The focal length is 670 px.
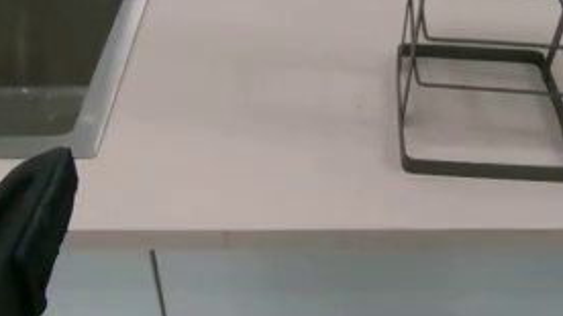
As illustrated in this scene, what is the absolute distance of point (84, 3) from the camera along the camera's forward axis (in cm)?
77.7

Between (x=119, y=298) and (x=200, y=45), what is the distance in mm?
228

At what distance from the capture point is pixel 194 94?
0.513 m

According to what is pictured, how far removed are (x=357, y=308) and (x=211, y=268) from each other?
0.359 feet

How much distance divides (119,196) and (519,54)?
1.102 feet

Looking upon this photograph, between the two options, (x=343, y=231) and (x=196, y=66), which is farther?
(x=196, y=66)

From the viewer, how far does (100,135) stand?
1.530ft

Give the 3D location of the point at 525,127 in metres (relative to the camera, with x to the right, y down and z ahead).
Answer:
(0.174, -0.021, 0.476)

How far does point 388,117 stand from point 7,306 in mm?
412

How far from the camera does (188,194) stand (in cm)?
42.0

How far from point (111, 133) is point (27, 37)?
0.388 m

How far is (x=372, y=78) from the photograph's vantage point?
20.80 inches

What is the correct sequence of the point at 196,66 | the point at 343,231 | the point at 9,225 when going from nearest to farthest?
the point at 9,225 < the point at 343,231 < the point at 196,66

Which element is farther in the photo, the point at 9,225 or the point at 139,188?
the point at 139,188

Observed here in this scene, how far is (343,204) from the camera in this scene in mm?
414

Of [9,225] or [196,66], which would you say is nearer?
[9,225]

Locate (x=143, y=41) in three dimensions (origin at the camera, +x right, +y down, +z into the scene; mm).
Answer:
(-117, -98, 578)

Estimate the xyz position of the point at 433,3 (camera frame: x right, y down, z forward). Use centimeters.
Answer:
(14.7, -14.8, 65.4)

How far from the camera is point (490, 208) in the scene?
16.24 inches

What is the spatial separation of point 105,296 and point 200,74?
0.622ft

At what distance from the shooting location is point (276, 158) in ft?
1.480

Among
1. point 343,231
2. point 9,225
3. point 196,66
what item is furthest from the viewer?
point 196,66

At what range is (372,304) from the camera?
1.513ft
